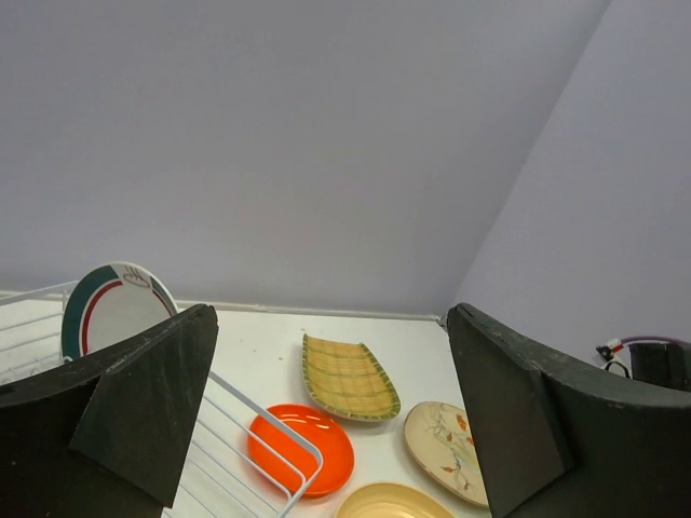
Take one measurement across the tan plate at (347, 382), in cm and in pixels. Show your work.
True size ≈ 16.2 cm
Edges: (303, 373), (393, 387)
Size in the image = √((393 - 303)² + (387 - 373)²) = 91 px
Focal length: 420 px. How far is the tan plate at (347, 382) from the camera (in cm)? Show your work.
Depth = focal length × true size / size in the image = 420 × 16.2 / 91 = 74.8 cm
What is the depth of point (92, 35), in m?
0.545
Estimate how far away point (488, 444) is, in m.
0.111
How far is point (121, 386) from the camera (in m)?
0.087
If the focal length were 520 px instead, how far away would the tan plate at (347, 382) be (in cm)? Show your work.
Depth = focal length × true size / size in the image = 520 × 16.2 / 91 = 92.6 cm
